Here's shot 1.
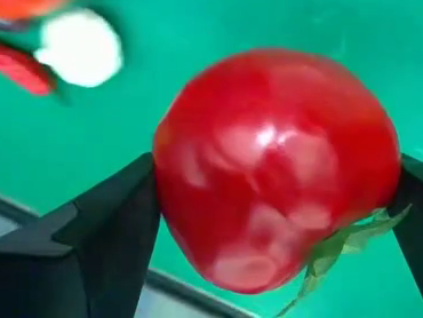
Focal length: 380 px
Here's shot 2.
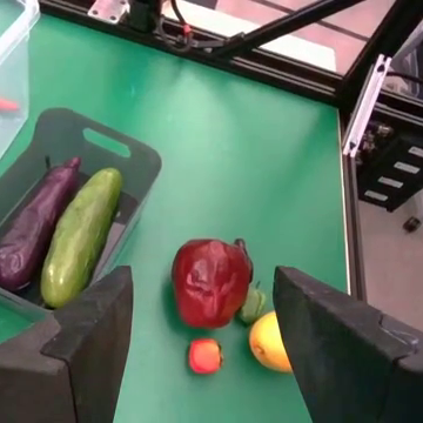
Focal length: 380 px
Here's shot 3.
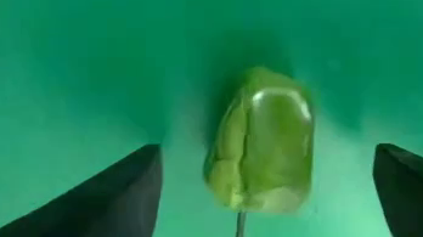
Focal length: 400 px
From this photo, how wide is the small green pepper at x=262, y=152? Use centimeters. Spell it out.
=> Three centimetres
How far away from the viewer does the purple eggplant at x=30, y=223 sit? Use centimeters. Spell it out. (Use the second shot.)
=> Thirty-seven centimetres
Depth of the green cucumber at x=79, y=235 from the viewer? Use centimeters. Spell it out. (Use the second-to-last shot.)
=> Thirty-six centimetres
